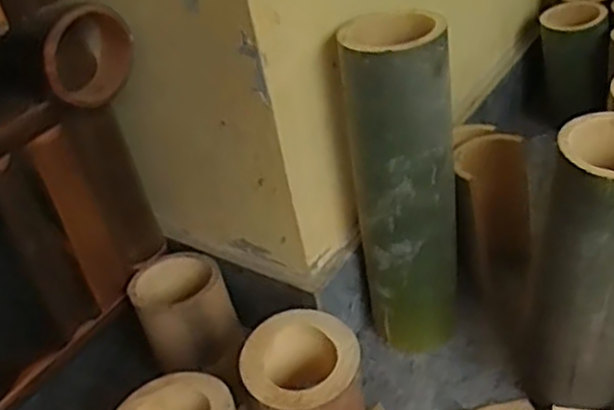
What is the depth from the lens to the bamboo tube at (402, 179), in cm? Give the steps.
Edge pixels: (391, 12), (411, 351)
Real size across the line of sight ≈ 31.6 cm
Size in the image = √((411 - 391)² + (351 - 12)²) = 340 px
Focal length ≈ 720 px
Distance from the camera = focal length × real size / size in the image = 720 × 31.6 / 340 = 66.9 cm
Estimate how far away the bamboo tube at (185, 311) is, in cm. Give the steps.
Edge pixels: (162, 256), (210, 366)
Real size across the line of sight ≈ 11.5 cm
Size in the image = √((210 - 162)² + (366 - 256)²) = 120 px
Distance from the camera = focal length × real size / size in the image = 720 × 11.5 / 120 = 69.0 cm
